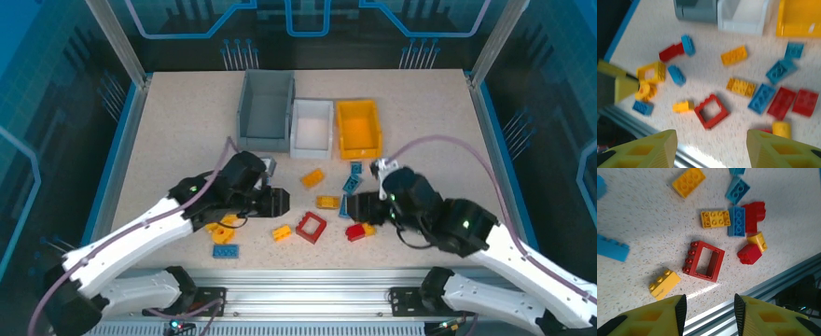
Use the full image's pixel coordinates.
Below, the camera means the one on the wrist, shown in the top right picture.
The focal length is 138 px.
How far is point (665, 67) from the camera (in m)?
0.451
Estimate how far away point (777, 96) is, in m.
0.278
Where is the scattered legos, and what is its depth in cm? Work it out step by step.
Pixel: (740, 86)
Edges: (727, 83), (753, 91)
Size in pixels = √((753 − 727)² + (91 − 83)²) = 27 px
Actual size ≈ 6.3 cm
Distance from the camera = focal length × actual size / size in pixels = 138 × 6.3 / 27 = 32.2 cm
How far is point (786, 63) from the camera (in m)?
0.279
